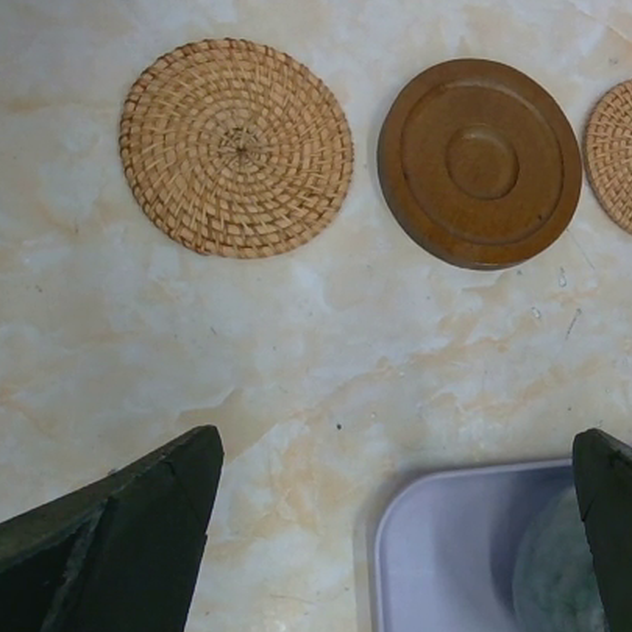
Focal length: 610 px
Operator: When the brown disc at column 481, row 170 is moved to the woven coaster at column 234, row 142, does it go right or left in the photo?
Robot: Left
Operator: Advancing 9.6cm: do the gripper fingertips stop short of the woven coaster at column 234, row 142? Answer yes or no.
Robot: Yes
